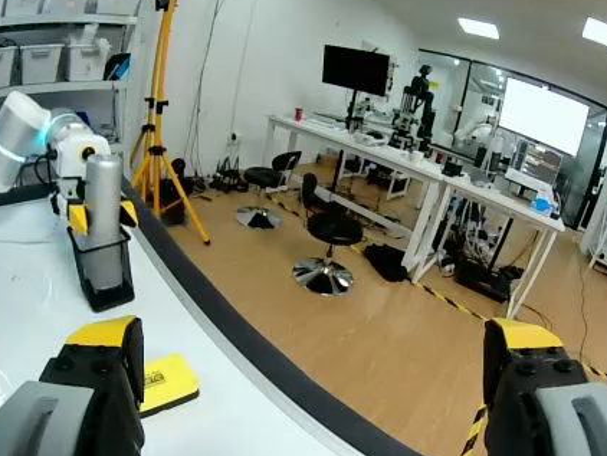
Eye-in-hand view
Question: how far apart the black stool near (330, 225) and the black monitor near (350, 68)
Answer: 1470 mm.

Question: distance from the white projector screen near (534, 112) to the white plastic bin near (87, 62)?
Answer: 2809 mm.

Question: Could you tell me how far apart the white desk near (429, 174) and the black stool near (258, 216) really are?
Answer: 1339 mm.

